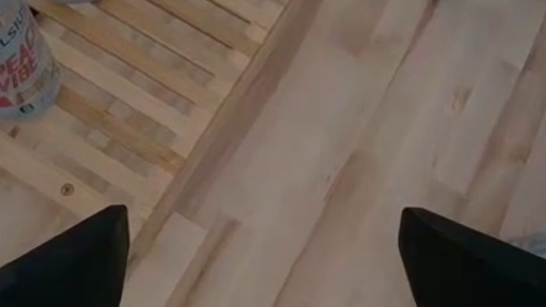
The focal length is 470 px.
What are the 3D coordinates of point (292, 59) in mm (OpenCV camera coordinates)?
(21, -110, 557)

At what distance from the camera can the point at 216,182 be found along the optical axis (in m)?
0.500

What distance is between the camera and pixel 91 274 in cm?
7.8

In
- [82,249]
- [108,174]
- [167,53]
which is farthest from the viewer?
[167,53]

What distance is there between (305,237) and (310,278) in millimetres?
42

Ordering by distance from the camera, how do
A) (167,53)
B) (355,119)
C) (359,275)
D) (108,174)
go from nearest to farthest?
1. (108,174)
2. (167,53)
3. (359,275)
4. (355,119)

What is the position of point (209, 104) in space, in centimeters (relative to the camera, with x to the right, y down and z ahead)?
(-4.7, -3.6, 34.4)

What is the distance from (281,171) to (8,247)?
0.941 ft

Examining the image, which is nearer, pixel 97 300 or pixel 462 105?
pixel 97 300

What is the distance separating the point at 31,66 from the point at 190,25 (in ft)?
0.435

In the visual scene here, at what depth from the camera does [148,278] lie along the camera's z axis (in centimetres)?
46.0

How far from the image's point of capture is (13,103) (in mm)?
281

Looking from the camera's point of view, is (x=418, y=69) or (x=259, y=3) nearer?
(x=259, y=3)

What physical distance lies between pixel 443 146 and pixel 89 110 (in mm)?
405

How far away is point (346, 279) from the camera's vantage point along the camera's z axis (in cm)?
50.0

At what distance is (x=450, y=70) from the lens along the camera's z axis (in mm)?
596

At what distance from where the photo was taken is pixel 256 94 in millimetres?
537

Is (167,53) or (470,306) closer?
(470,306)

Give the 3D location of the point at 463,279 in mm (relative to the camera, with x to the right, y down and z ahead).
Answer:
(34, 22, 87)

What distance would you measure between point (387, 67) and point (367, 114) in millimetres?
68

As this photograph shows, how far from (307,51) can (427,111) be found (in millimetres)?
157

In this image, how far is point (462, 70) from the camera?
599 mm

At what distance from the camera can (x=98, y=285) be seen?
82 millimetres
